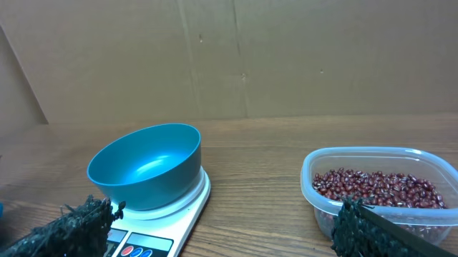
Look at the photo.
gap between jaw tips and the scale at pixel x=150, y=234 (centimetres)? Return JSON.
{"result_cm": 25.6}
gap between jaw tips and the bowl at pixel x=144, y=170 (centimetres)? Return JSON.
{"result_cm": 34.9}
